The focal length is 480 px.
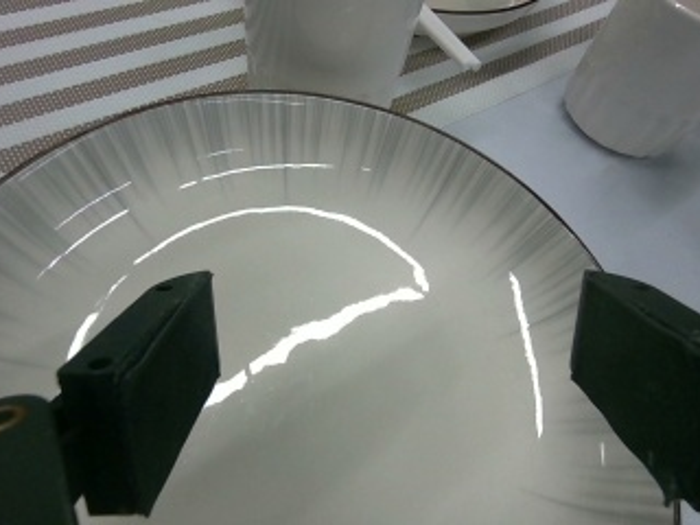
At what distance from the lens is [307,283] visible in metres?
0.16

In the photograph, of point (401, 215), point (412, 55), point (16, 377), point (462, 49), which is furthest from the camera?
point (412, 55)

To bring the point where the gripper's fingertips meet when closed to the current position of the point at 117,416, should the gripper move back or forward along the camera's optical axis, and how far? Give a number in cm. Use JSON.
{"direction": "back", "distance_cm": 5.0}

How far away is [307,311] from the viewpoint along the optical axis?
15.2cm

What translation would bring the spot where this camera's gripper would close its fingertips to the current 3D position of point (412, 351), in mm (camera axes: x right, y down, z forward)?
(8, 21, 38)

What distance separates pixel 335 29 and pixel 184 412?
124 millimetres

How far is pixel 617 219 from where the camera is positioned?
0.679ft

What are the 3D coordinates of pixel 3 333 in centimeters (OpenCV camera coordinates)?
(-8.6, 1.8, 11.8)

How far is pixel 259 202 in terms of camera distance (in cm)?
16.2

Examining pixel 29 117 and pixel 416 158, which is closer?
pixel 416 158

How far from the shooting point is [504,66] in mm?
253

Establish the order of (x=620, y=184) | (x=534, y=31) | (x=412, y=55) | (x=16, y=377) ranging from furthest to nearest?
(x=534, y=31) → (x=412, y=55) → (x=620, y=184) → (x=16, y=377)

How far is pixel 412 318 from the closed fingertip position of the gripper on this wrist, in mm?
45

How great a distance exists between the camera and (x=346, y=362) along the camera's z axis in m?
0.15

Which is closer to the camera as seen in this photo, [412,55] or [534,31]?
[412,55]

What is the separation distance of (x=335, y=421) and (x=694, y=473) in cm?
8.9

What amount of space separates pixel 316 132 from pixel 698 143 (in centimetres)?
21.5

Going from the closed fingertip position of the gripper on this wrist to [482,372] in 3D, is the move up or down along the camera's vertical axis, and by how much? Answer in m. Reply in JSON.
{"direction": "down", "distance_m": 0.027}

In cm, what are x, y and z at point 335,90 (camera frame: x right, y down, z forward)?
(-0.5, -6.2, 17.1)

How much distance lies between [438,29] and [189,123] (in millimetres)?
114

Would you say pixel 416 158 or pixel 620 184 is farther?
pixel 620 184

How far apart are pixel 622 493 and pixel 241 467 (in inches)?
3.79

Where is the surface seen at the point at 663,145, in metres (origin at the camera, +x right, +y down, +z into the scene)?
(0.148, -0.055, 0.219)

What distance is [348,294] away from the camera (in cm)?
15.8

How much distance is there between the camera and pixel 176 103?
0.474 feet

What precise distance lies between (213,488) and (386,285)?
80 millimetres

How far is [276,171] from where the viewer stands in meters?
0.16
